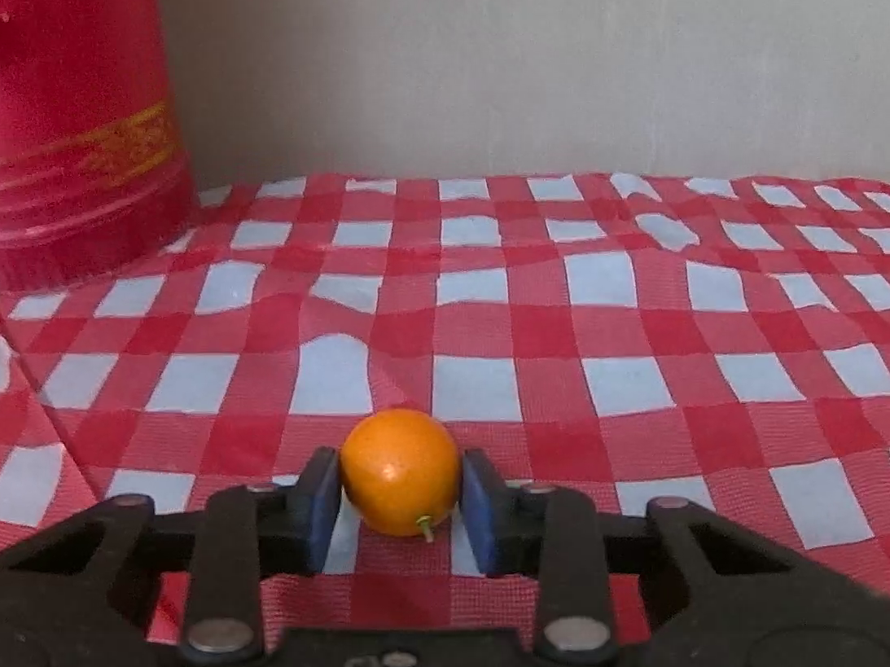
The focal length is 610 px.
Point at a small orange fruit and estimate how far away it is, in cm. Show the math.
Position in the image: (400, 462)
Edge pixels: (391, 535), (406, 409)
Span in the image = sqrt((406 - 391)^2 + (535 - 409)^2) = 127 px
True span: about 2.9 cm
Depth = focal length * true span / span in the image = 610 * 2.9 / 127 = 13.9 cm
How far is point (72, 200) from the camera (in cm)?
27.0
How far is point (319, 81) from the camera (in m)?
0.373
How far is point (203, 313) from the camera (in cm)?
25.9
